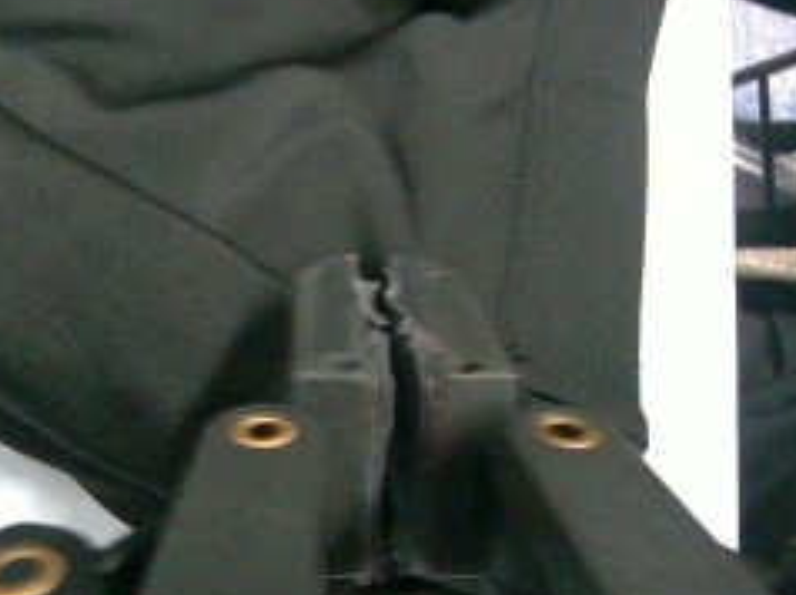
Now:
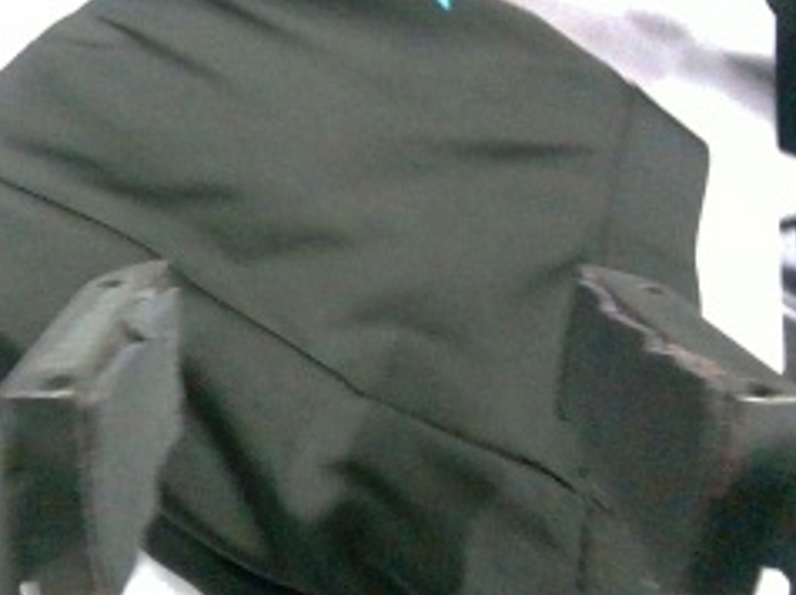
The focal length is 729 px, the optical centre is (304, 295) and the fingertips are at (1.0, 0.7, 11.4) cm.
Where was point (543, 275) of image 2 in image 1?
[474, 119]
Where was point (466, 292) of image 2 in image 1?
[391, 140]
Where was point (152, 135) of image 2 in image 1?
out of view
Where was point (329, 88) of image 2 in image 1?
out of view
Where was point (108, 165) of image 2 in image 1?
out of view
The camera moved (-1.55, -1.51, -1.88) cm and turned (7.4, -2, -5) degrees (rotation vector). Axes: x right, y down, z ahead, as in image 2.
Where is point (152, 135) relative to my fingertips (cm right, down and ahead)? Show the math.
Match in image 1: out of view, so can't triangulate
Depth by eye ~ 17.7 cm
Right of the camera = (x - centre x) * depth / focal length = (152 - 304) * 17.7 / 729 = -3.7 cm
Down from the camera = (y - centre y) * depth / focal length = (135 - 295) * 17.7 / 729 = -3.9 cm
From the fingertips = (right, down, depth) - fingertips = (-3.7, -3.9, 17.7) - (1.0, 0.7, 11.4) = (-4.7, -4.6, 6.3) cm
Between the fingers? no
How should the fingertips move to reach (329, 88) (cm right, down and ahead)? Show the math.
Match in image 1: out of view, so can't triangulate
Depth by eye ~ 20.4 cm
Right of the camera = (x - centre x) * depth / focal length = (329 - 304) * 20.4 / 729 = 0.7 cm
Down from the camera = (y - centre y) * depth / focal length = (88 - 295) * 20.4 / 729 = -5.8 cm
From the fingertips = (right, down, depth) - fingertips = (0.7, -5.8, 20.4) - (1.0, 0.7, 11.4) = (-0.3, -6.5, 9.0) cm
Between the fingers? no
